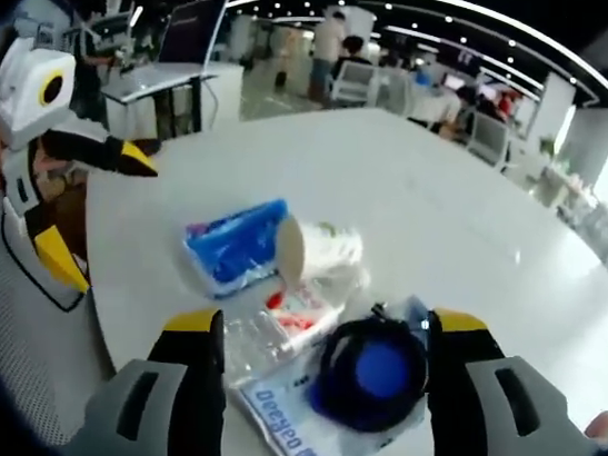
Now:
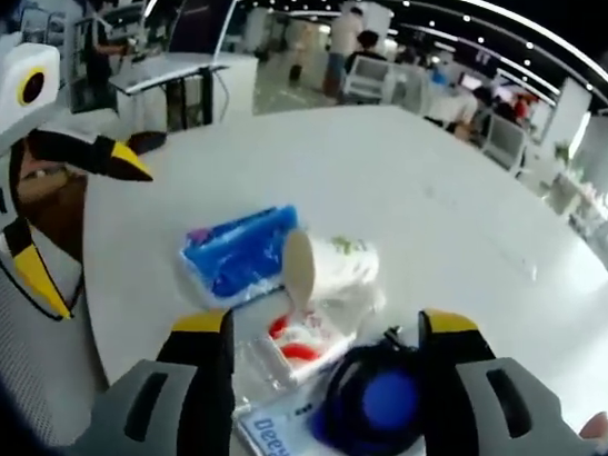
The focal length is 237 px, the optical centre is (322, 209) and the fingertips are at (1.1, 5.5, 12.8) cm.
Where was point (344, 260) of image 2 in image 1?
[330, 242]
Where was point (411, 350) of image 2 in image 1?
[398, 323]
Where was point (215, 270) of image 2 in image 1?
[214, 259]
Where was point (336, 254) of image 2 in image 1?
[322, 236]
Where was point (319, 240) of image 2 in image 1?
[307, 224]
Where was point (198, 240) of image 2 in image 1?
[197, 233]
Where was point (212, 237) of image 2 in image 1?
[211, 229]
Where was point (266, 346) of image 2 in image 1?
[263, 319]
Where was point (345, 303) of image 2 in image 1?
[333, 281]
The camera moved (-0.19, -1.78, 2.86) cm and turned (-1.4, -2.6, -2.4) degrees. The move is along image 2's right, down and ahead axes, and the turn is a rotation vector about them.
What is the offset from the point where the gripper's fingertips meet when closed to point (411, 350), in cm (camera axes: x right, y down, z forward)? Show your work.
Same point in image 1: (398, 323)
Lens distortion: too large to triangulate
Estimated depth: about 18.0 cm
Right of the camera: about 8.3 cm
Down from the camera: about 13.1 cm
Offset = (right, down, depth) - fingertips = (8.3, 13.1, 18.0) - (1.1, 5.5, 12.8) = (7.2, 7.6, 5.2) cm
Would the fingertips close on that exact spot? no
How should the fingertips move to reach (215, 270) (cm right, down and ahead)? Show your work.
Same point in image 1: (214, 259)
Lens distortion: too large to triangulate
Estimated depth: about 22.2 cm
Right of the camera: about -11.2 cm
Down from the camera: about 6.3 cm
Offset = (right, down, depth) - fingertips = (-11.2, 6.3, 22.2) - (1.1, 5.5, 12.8) = (-12.3, 0.8, 9.4) cm
Would the fingertips close on that exact spot? no
